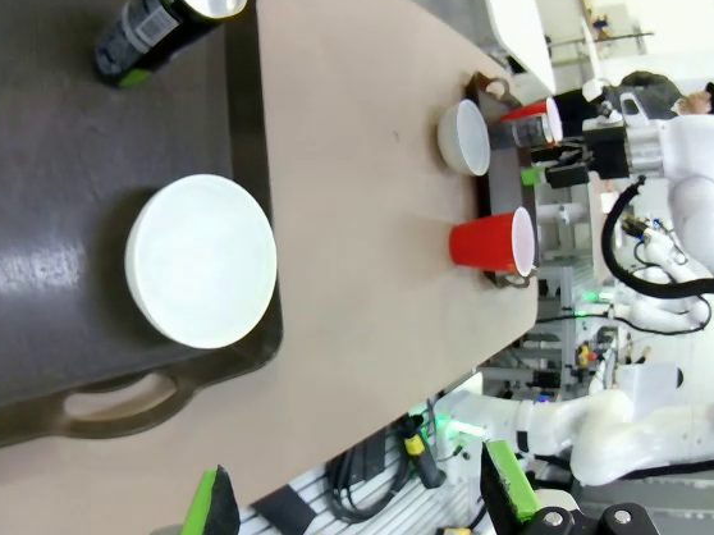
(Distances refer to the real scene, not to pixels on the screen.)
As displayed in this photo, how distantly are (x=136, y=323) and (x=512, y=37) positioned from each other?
1215mm

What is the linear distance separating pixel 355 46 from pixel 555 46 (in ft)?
14.669

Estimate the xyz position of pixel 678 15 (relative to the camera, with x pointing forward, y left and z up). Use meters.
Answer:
(3.408, -3.303, 2.588)

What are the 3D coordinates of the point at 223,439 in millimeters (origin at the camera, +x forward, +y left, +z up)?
(352, 109, -141)

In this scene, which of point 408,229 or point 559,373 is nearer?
point 408,229

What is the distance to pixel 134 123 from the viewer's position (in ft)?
0.972

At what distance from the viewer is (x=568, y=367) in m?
2.242

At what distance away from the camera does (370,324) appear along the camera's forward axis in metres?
0.522

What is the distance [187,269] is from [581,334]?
2.356m

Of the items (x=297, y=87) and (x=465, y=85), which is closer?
(x=297, y=87)

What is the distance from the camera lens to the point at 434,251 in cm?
65.0

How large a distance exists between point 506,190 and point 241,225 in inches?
28.61

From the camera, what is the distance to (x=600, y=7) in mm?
3889

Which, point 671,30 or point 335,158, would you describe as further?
point 671,30

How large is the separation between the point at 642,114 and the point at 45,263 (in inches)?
28.26

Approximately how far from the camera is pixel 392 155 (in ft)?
1.878

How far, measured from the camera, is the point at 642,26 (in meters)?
3.686

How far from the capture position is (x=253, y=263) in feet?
1.048

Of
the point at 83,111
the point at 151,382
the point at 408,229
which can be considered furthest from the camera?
the point at 408,229

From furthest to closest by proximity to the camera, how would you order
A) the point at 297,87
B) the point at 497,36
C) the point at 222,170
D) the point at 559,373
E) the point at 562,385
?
the point at 559,373
the point at 562,385
the point at 497,36
the point at 297,87
the point at 222,170

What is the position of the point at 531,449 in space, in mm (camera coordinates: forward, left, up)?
(862, -364, -371)

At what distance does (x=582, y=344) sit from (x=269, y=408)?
224.8 centimetres

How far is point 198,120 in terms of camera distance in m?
0.342
